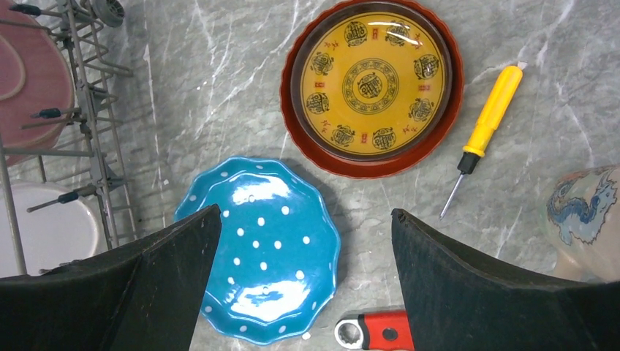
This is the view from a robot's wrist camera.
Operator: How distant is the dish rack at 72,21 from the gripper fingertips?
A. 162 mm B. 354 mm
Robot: B
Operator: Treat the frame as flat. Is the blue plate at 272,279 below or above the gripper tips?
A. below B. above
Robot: A
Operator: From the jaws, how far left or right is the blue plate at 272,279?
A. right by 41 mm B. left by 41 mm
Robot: B
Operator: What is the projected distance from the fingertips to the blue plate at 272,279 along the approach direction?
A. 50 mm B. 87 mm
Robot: A
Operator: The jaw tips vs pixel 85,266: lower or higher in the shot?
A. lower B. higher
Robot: B
